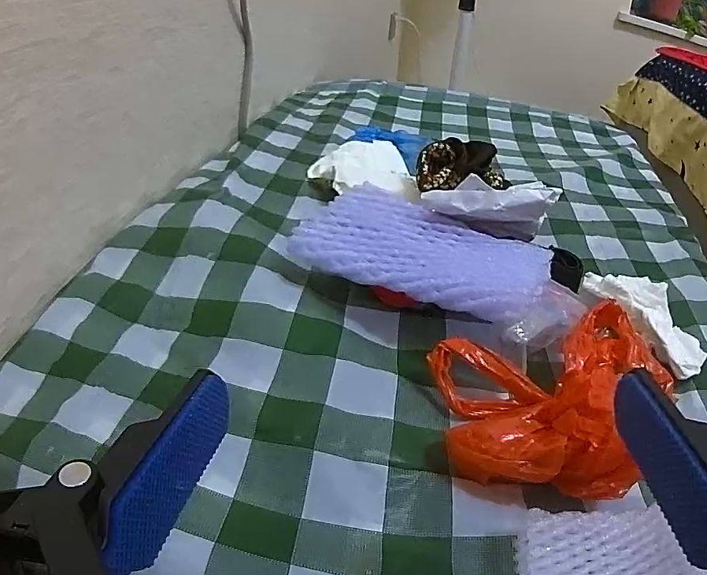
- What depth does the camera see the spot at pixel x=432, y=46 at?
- 150.7 centimetres.
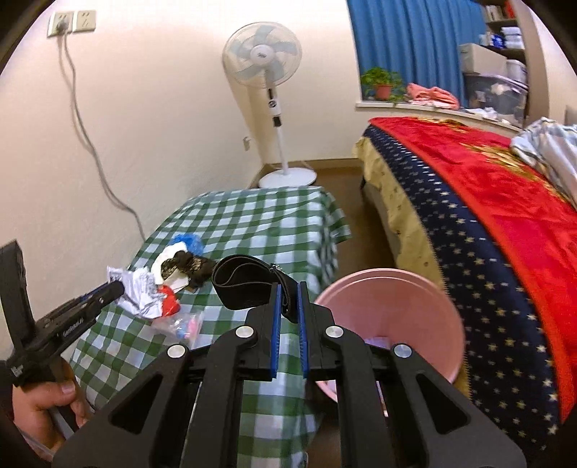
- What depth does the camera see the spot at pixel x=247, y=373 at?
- 6.3 centimetres.
